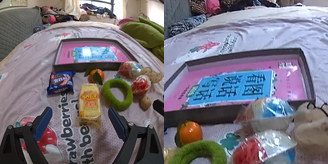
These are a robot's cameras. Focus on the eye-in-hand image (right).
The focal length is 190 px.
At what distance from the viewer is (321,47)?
48.6 centimetres

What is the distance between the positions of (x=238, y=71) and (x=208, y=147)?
0.801 ft

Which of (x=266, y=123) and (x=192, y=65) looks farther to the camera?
(x=192, y=65)

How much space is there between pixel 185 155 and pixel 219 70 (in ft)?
0.898

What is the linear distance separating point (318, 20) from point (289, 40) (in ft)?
1.113

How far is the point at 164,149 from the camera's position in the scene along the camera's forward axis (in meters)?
0.210

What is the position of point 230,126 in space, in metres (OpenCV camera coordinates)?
(-0.022, 0.064, 0.261)

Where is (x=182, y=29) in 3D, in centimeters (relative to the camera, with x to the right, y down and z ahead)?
(-46.3, -42.3, 129.8)

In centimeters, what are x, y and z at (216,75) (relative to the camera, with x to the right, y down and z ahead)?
(-6.8, -1.6, 43.0)

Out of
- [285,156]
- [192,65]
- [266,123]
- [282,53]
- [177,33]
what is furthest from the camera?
[177,33]

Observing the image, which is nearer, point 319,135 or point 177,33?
point 319,135

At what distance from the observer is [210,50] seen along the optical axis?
0.607 m

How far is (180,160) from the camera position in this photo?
0.192 metres

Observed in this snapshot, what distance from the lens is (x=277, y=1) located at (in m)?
2.423

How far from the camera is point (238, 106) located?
25.6 centimetres

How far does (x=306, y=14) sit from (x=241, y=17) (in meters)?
0.449

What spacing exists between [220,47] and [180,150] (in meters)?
0.461

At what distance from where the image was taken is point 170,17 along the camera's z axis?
4.497 feet

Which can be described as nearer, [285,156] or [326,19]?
[285,156]

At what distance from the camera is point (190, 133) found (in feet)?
0.767

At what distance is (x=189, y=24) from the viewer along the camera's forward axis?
1306 mm

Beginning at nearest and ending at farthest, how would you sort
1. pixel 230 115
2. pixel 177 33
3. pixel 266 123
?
1. pixel 266 123
2. pixel 230 115
3. pixel 177 33

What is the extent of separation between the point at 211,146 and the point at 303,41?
1.486 ft
